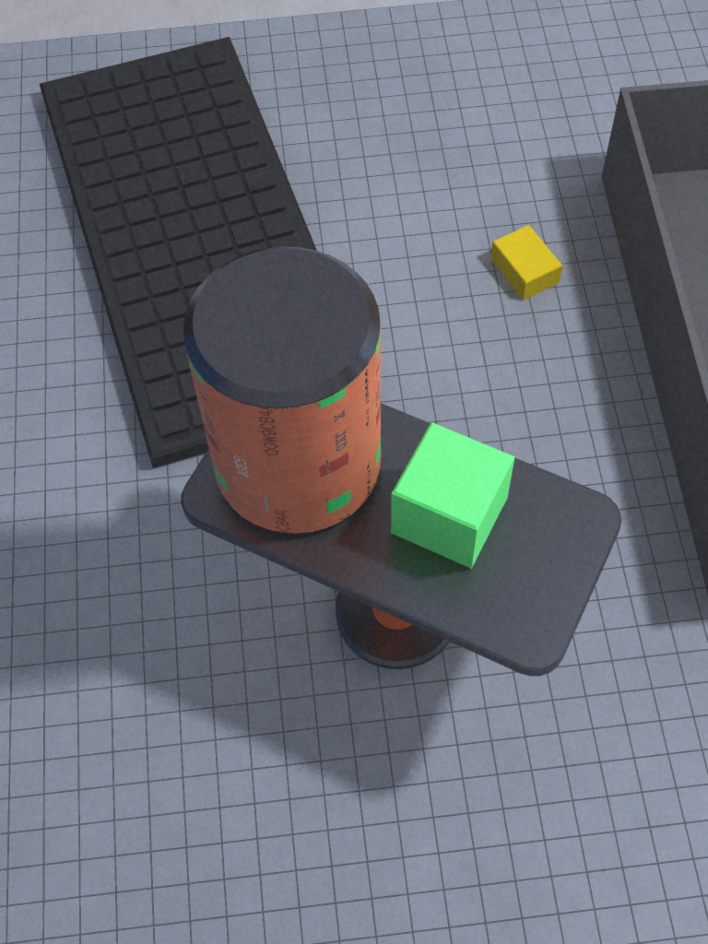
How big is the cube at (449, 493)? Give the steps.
Physical span ≈ 5.1 cm
Opposite edges: (426, 547), (474, 439)
Apparent span = √((474 − 426)² + (547 − 439)²) = 118 px
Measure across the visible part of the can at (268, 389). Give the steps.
Physical span ≈ 7.1 cm
Opposite edges: (195, 389), (380, 389)
Apparent span = 380 − 195 = 185 px
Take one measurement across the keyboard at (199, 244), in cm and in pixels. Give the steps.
Physical span ≈ 12.9 cm
Opposite edges: (95, 276), (301, 215)
Apparent span = √((301 − 95)² + (276 − 215)²) = 215 px
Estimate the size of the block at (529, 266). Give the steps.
Physical span ≈ 4.0 cm
Opposite edges: (505, 235), (547, 288)
Apparent span = √((547 − 505)² + (288 − 235)²) = 68 px
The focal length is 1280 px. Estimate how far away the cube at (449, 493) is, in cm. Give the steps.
Depth = focal length × physical span / apparent span = 1280 × 5.1 / 118 = 55.3 cm
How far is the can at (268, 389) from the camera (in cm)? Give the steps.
Depth = focal length × physical span / apparent span = 1280 × 7.1 / 185 = 49.1 cm
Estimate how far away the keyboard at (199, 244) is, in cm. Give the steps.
Depth = focal length × physical span / apparent span = 1280 × 12.9 / 215 = 76.8 cm
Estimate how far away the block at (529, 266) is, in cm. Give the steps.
Depth = focal length × physical span / apparent span = 1280 × 4.0 / 68 = 75.3 cm
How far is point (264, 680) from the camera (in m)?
0.648
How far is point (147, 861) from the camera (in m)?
0.605
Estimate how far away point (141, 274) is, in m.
0.759
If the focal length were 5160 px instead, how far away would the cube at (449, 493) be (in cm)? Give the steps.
Depth = focal length × physical span / apparent span = 5160 × 5.1 / 118 = 223.0 cm
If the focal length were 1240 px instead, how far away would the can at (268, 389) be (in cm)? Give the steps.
Depth = focal length × physical span / apparent span = 1240 × 7.1 / 185 = 47.6 cm
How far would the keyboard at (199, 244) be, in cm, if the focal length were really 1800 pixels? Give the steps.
Depth = focal length × physical span / apparent span = 1800 × 12.9 / 215 = 108.0 cm
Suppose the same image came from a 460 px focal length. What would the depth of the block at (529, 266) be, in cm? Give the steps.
Depth = focal length × physical span / apparent span = 460 × 4.0 / 68 = 27.1 cm
